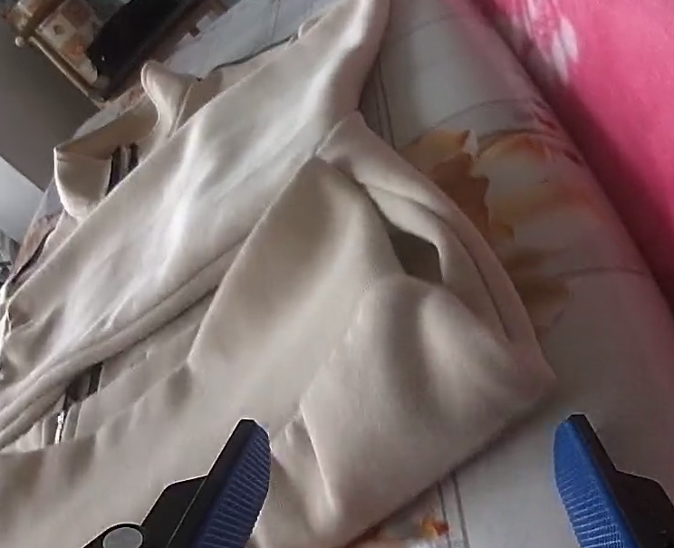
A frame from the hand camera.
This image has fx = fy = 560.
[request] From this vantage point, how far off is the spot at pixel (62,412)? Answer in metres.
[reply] ~0.314 metres
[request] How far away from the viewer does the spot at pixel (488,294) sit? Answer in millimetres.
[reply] ~151 millimetres
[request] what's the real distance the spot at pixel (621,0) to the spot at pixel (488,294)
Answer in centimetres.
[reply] ~13.8 centimetres
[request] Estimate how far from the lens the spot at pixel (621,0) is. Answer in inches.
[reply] ~7.2 inches
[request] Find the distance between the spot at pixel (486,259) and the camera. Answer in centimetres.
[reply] ~15.8 centimetres
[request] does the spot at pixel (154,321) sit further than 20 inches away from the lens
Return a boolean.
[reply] False
